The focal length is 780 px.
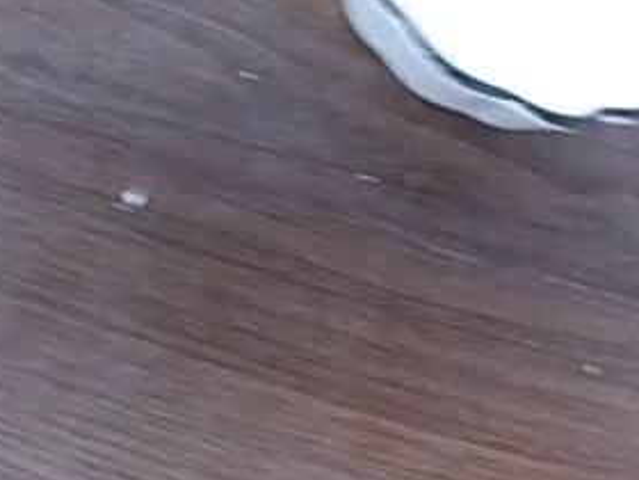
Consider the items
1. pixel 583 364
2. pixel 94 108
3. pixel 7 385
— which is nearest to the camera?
pixel 7 385

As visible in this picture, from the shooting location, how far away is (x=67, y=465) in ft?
0.681

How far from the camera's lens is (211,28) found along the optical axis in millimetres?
242

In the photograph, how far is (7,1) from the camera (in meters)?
0.229

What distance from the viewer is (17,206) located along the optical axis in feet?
0.715

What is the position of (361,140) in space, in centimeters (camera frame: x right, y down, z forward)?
(1.4, -3.1, 24.6)

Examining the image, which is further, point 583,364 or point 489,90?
point 583,364

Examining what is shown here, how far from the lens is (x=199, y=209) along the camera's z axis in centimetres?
23.0

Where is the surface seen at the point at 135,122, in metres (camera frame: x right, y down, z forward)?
(-0.056, -0.036, 0.231)

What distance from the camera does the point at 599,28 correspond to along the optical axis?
227 millimetres

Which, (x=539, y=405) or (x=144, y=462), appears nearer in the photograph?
(x=144, y=462)

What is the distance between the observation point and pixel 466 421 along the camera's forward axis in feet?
0.776

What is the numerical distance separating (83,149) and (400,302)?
108mm

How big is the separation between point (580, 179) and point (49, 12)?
0.614 ft

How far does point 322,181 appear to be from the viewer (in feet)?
0.789

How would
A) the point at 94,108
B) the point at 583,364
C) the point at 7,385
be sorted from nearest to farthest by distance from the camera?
the point at 7,385, the point at 94,108, the point at 583,364

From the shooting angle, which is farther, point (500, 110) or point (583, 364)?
point (583, 364)

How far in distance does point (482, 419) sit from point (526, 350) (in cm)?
2.7

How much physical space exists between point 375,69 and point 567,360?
0.375 feet

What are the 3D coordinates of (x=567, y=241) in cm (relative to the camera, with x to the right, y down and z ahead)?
(8.5, 0.0, 25.6)

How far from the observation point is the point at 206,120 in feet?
0.774

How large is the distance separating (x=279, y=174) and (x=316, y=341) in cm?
5.2

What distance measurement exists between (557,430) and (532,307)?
0.041m
